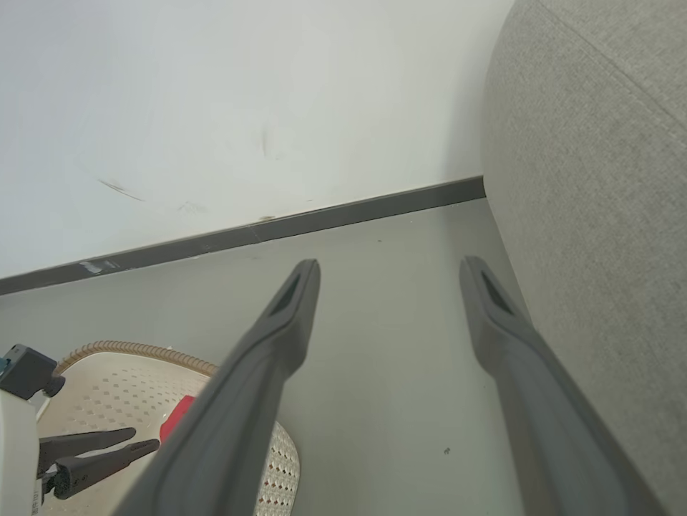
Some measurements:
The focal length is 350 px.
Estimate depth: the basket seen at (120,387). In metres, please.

0.43 m

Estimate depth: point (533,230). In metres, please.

0.24 m

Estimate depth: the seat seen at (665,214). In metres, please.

0.13 m

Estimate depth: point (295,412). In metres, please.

0.43 m

